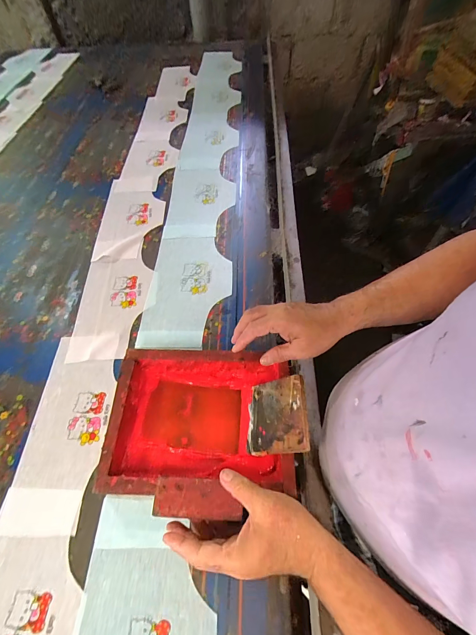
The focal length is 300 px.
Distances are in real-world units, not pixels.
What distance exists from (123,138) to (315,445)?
0.971 m

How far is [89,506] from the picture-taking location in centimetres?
43.0

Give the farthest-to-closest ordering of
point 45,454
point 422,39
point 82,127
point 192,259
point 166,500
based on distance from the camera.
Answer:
point 422,39
point 82,127
point 192,259
point 45,454
point 166,500

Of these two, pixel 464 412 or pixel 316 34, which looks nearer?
pixel 464 412

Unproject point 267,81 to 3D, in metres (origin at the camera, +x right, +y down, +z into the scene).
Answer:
(0.140, -1.129, 1.456)

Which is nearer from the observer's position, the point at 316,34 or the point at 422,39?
the point at 422,39

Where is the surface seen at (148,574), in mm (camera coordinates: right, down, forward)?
(-114, 327, 387)

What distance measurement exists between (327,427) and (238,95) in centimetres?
116.6

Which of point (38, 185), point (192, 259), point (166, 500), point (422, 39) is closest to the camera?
point (166, 500)

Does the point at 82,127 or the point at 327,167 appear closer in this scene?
the point at 82,127

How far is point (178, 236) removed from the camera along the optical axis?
714 millimetres

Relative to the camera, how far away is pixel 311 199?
2278 millimetres

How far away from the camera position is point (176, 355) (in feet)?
1.639

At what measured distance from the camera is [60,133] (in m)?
0.901

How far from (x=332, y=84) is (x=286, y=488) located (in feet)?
9.165

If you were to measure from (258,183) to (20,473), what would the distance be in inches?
32.22

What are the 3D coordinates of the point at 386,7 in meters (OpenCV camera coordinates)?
(0.884, -1.847, 1.815)

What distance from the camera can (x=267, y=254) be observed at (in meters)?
0.696

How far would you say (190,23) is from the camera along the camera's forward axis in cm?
171.1

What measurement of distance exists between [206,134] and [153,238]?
1.435ft

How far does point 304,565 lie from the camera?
1.018 feet

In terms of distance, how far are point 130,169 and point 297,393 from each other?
2.435 ft

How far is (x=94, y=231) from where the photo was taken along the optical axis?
0.720 meters
